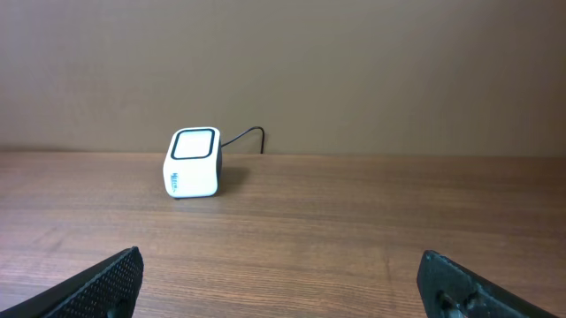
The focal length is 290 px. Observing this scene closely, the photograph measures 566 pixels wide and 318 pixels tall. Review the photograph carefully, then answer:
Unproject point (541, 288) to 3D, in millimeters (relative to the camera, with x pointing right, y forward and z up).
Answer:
(274, 299, -137)

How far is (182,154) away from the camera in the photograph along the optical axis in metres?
0.493

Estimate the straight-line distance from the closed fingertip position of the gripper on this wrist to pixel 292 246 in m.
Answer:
0.289

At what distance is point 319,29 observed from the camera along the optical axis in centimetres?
52.4

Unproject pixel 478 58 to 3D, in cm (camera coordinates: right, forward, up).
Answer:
(35.7, 51.1, 17.9)

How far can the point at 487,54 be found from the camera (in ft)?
1.659

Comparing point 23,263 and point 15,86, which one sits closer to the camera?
point 23,263

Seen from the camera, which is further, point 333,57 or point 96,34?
point 96,34

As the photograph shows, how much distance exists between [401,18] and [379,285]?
1.446 feet

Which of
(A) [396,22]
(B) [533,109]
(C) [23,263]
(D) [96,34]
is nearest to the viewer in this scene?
(C) [23,263]

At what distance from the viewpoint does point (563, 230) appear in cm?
38.0

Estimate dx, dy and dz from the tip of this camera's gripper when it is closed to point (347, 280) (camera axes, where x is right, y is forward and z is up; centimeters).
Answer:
(7.5, 22.4, -10.2)

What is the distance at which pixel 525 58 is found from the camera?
1.646 ft

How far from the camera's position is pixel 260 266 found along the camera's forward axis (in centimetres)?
34.4

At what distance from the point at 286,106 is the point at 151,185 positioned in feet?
1.002

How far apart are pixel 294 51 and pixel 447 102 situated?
309mm

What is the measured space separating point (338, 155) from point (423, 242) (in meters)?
0.285

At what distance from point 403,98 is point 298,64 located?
21.6 cm

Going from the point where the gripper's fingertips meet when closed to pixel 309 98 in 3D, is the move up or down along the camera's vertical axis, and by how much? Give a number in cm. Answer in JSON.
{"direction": "up", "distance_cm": 15.6}

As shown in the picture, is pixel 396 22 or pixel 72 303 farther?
pixel 396 22

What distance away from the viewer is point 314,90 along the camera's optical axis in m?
0.575

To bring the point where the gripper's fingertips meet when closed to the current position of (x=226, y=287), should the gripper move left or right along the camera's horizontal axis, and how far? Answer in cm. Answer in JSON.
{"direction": "left", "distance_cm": 5.9}

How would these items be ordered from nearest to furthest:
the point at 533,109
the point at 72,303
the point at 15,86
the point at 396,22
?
the point at 72,303 → the point at 396,22 → the point at 533,109 → the point at 15,86

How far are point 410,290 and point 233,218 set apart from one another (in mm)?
251

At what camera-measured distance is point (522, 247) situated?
353 millimetres

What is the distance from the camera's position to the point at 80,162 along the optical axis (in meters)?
0.652

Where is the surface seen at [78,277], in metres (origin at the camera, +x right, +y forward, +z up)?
(-0.050, 0.070, -0.030)
